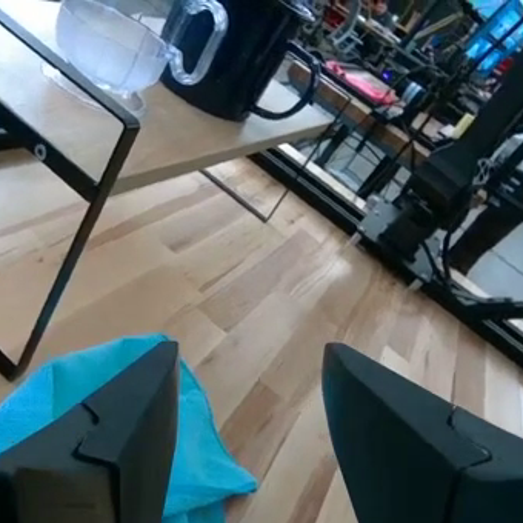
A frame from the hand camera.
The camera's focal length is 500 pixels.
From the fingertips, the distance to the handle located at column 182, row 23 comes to 23.9 cm.
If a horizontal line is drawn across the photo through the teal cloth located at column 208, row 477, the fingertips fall above it.
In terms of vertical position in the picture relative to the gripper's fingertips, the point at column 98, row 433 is further down.
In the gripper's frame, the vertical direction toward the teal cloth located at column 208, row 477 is down.
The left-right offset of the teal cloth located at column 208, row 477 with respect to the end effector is 1.4 cm left.
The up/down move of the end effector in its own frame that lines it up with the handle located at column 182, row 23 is 9.7 cm up.
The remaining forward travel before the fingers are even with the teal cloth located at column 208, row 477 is 15.1 cm.
